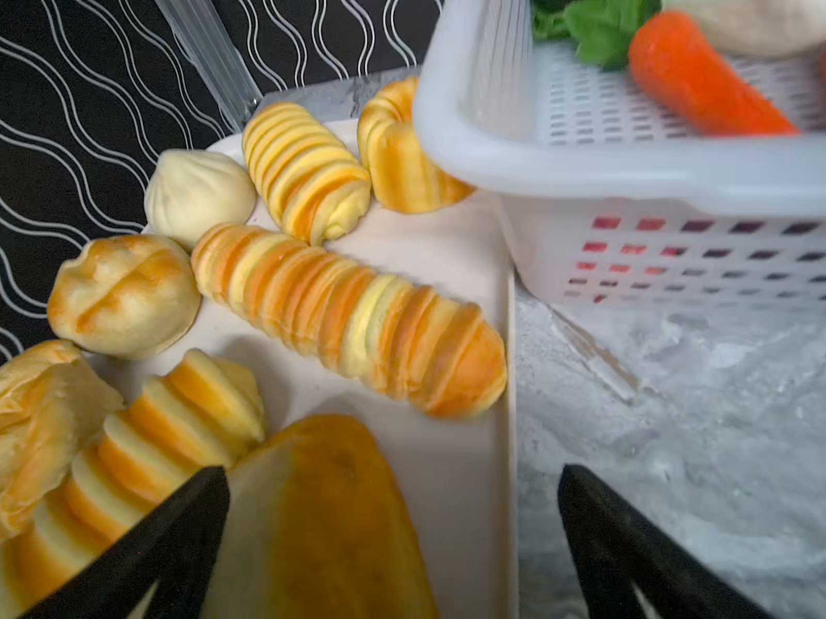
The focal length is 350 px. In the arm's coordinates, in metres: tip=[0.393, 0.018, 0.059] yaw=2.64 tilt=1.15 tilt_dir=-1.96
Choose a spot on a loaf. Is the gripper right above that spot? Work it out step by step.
Loaf: pixel (316, 515)
Spot straight below the gripper: (421, 514)
Gap right in the image ≈ -0.021 m
Gap up in the image ≈ -0.005 m
Image right, in the arm's axes = (cos(yaw), sin(yaw)) = (cos(2.64), sin(2.64)) = (-0.877, 0.481)
Image up, in the arm's axes = (-sin(yaw), cos(yaw)) = (-0.481, -0.877)
Move = gap right × image right + gap up × image up = -0.021 × (-0.877, 0.481) + (-0.005) × (-0.481, -0.877) = (0.021, -0.006) m
Goal = tip + move = (0.393, 0.018) + (0.021, -0.006) = (0.414, 0.012) m
Distance to move = √(0.021² + (-0.006)²) = 0.022 m
Lined up (within 0.02 m)? 0.022 ≥ 0.02, so no
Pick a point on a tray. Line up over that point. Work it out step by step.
Tray: pixel (451, 257)
Spot straight below the gripper: (421, 514)
Gap right in the image ≈ 0.023 m
Gap up in the image ≈ 0.113 m
Image right, in the arm's axes = (cos(yaw), sin(yaw)) = (cos(2.64), sin(2.64)) = (-0.877, 0.481)
Image up, in the arm's axes = (-sin(yaw), cos(yaw)) = (-0.481, -0.877)
Move = gap right × image right + gap up × image up = 0.023 × (-0.877, 0.481) + 0.113 × (-0.481, -0.877) = (-0.075, -0.088) m
Goal = tip + move = (0.393, 0.018) + (-0.075, -0.088) = (0.318, -0.070) m
Distance to move = √((-0.075)² + (-0.088)²) = 0.116 m
Already lined up (within 0.02 m)? 0.116 ≥ 0.02, so no
